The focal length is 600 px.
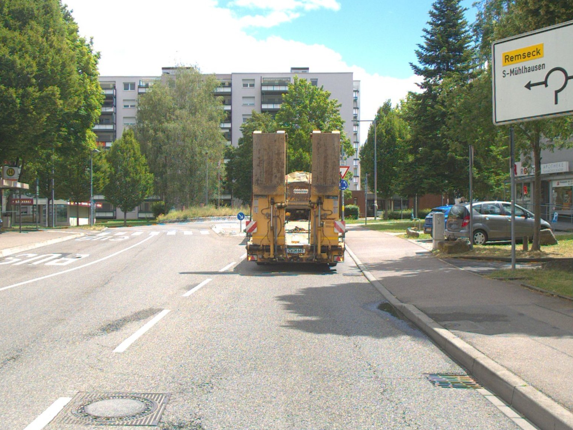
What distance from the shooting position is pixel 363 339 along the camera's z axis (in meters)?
7.51

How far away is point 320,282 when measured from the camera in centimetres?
1359

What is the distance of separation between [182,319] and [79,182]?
39018 millimetres

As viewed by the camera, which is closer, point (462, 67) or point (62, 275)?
point (62, 275)

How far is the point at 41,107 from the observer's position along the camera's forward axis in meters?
28.6

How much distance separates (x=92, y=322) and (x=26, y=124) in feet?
74.9

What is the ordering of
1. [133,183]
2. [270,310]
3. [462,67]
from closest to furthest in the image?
[270,310], [462,67], [133,183]

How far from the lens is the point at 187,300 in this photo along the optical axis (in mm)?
10355

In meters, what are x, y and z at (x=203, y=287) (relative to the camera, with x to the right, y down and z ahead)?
(-1.70, 1.40, 12.27)

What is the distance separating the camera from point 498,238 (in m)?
22.3

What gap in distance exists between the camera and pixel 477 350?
6364 millimetres

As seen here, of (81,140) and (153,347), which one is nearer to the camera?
(153,347)

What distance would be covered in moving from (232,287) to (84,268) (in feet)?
16.4

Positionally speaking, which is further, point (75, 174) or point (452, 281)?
point (75, 174)

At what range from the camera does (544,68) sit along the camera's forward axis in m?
8.90

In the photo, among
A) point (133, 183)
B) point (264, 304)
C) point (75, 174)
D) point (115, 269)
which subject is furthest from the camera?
point (133, 183)

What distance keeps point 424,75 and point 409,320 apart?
1274 inches

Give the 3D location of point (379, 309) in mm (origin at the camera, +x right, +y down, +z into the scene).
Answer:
(1533, 1488, 9972)

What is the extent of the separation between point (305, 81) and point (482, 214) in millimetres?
59521

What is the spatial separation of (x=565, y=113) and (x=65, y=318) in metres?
7.69

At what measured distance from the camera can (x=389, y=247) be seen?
75.4ft

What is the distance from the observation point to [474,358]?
20.2 ft

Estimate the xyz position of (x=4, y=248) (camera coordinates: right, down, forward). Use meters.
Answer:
(-9.38, 1.05, 19.90)
